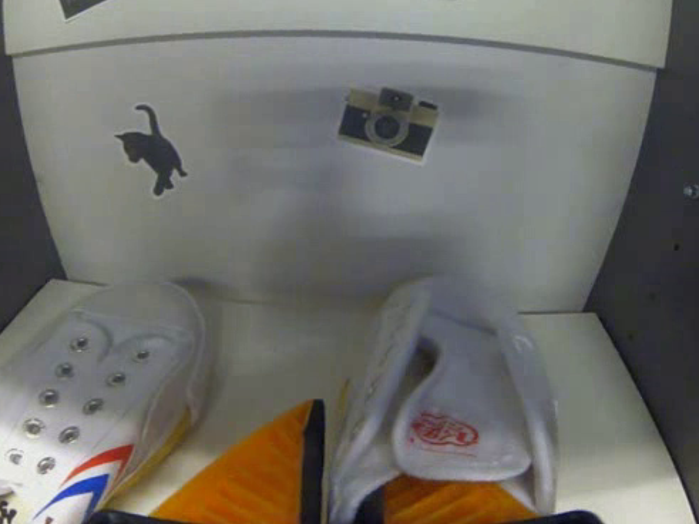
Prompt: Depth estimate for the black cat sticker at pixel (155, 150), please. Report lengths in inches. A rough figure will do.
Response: 9 inches.

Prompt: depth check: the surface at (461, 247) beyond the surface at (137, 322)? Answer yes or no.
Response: Yes.

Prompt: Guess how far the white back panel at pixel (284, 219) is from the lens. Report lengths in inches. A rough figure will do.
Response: 10 inches.

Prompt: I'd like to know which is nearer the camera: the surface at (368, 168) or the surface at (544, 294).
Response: The surface at (368, 168).

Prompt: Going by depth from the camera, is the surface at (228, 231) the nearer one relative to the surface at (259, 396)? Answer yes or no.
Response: No.

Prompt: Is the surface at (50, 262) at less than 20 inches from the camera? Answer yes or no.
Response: Yes.

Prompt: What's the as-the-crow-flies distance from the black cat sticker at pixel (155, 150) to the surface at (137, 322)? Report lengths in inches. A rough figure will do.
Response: 4 inches.

